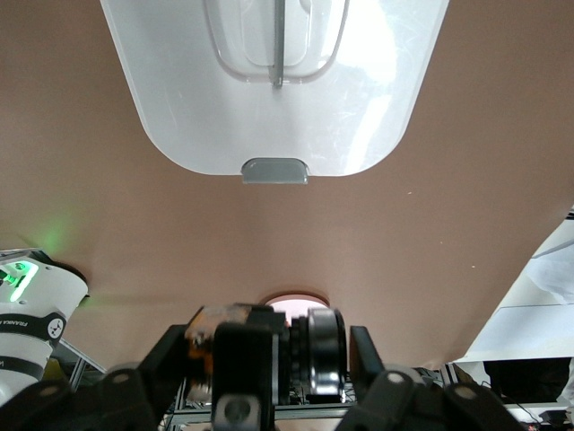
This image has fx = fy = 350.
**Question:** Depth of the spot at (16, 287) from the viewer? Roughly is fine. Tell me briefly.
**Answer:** Looks like 26 inches.

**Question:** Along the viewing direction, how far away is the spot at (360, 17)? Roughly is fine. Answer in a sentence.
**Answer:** It's about 10 inches away.

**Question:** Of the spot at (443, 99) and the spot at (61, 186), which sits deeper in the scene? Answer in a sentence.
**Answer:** My answer is the spot at (61, 186).

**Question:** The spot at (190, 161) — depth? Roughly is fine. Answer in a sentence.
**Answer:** It's about 13 inches away.

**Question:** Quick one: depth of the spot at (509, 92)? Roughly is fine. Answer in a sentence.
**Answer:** I'd estimate 18 inches.

